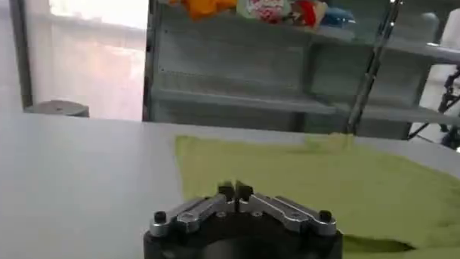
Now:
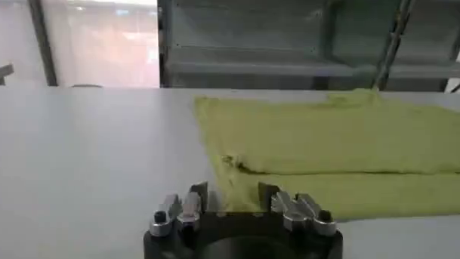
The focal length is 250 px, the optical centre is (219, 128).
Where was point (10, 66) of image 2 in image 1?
out of view
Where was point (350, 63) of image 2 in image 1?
[327, 101]
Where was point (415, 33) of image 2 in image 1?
[384, 78]
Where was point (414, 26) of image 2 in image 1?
[384, 71]
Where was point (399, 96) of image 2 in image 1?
[370, 142]
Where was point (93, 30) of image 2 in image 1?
[78, 47]
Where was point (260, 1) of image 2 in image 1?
[246, 36]
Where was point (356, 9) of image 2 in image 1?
[334, 52]
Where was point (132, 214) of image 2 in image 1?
out of view
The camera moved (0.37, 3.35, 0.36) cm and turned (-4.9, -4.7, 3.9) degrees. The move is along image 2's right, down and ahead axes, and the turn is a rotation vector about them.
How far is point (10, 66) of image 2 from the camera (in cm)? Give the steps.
In image 1: out of view, so can't triangulate
Depth by eye ~ 61.4 cm
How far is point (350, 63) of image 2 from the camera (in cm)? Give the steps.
In image 1: (327, 101)
Lens distortion: small
Corrected for the turn = (327, 101) rotated by (4.9, 4.7, -3.9) degrees = (351, 69)
Disparity in y = 69 - 63 = 6 px, too small to triangulate
Depth by eye ~ 126.0 cm
